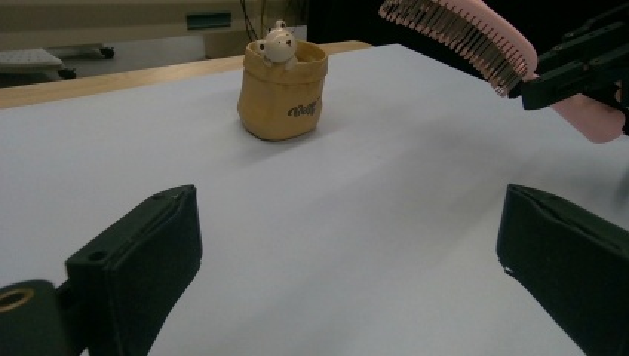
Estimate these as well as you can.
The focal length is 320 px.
Width-wise, the matt tan paper-like pouch @ (282,92) comes in at 7.4cm.
Looking through the camera, the matt tan paper-like pouch @ (282,92) is about 28.4cm away.
Measured point to point, the matt tan paper-like pouch @ (282,92) and the small figurine @ (276,46) are 4.2cm apart.
